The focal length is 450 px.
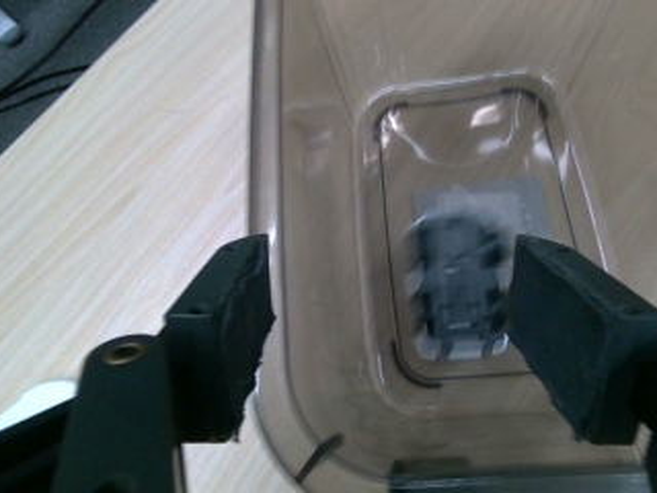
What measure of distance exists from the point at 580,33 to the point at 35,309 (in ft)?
1.274

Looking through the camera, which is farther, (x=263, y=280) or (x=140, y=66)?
(x=140, y=66)

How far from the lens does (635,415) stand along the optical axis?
68 mm

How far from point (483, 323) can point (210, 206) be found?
17.9 centimetres

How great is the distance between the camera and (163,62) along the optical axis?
0.340 meters

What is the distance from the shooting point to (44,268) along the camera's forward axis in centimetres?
30.0

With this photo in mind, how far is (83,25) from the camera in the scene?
1.340 m

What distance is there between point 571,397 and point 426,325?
16.0 cm

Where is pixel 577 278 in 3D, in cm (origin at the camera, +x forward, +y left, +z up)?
(7.7, -4.4, -0.6)

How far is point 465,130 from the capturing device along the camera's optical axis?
0.877 feet

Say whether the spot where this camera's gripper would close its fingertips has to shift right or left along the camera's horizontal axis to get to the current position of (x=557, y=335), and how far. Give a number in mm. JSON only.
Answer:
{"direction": "right", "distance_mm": 26}

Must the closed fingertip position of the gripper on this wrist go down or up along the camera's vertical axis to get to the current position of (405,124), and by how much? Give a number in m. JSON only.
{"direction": "up", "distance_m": 0.084}

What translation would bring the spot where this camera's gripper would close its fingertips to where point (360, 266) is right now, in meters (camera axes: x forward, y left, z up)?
(0.140, -0.002, -0.004)

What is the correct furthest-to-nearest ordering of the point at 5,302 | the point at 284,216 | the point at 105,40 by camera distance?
the point at 105,40, the point at 5,302, the point at 284,216

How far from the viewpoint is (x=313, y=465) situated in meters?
0.104

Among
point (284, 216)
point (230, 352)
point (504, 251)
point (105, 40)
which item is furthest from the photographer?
point (105, 40)

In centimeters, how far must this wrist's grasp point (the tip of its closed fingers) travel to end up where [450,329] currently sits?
13.2

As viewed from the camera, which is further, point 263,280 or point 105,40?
point 105,40

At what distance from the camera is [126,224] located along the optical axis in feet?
0.977

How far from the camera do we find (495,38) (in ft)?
0.942

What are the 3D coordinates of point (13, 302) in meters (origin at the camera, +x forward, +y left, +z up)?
(0.296, 0.202, -0.036)

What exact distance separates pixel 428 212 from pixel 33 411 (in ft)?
0.813

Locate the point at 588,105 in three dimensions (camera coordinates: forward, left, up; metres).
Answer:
(0.258, -0.156, 0.085)

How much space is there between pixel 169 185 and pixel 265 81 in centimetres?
17.8

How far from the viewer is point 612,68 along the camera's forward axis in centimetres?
26.3

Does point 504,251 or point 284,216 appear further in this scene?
point 504,251

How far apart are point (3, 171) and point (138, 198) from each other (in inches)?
4.67
